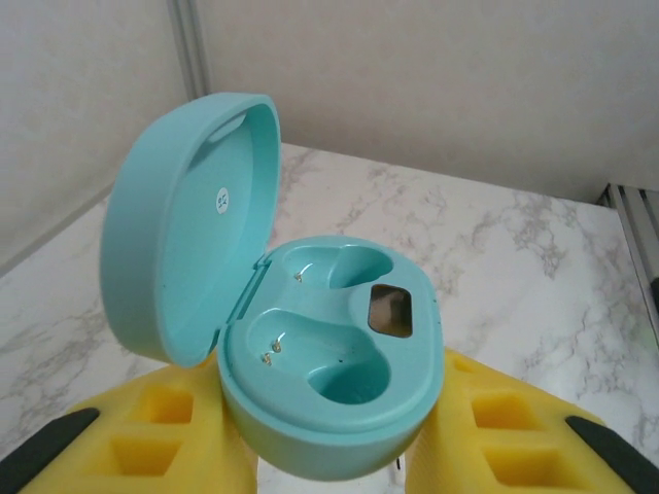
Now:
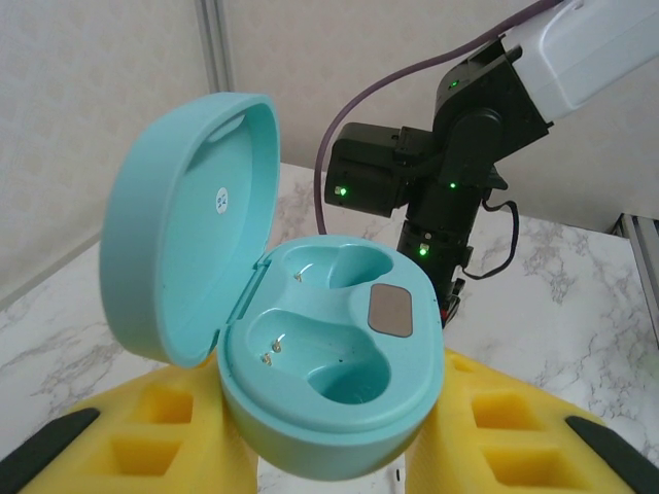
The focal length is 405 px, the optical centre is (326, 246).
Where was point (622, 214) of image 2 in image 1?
[609, 184]
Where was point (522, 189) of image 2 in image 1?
[510, 162]
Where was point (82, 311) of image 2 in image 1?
[52, 305]
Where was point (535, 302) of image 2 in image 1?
[528, 277]
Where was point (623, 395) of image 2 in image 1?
[618, 368]
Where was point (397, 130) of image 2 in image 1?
moved
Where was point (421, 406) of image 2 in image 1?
on the gripper
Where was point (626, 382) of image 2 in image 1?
[620, 355]
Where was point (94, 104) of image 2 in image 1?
[50, 77]
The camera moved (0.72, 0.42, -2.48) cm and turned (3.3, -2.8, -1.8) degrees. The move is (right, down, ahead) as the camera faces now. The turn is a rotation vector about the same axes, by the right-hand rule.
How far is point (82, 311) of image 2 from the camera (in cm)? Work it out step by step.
Same point in image 1: (52, 305)
Lens distortion: small
Without the rotation = (52, 305) rotated by (-3.3, 2.8, 1.8) degrees = (76, 319)
Parallax in y = 319 − 311 = 8 px, too small to triangulate
Depth ≈ 46.9 cm
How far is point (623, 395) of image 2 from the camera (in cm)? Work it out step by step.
Same point in image 1: (618, 368)
Lens distortion: small
Without the rotation = (618, 368) rotated by (-3.3, 2.8, 1.8) degrees = (651, 409)
Parallax in x = 651 − 623 = 28 px
Pixels from centre = 651 − 326 = 325 px
Depth = (focal length × move right − pixels from centre × move ahead) / parallax = (405 × 0.72 − 325 × (-2.48)) / 28 = (291.6 − (-806)) / 28 = 1097.6 / 28 = 39.2 cm
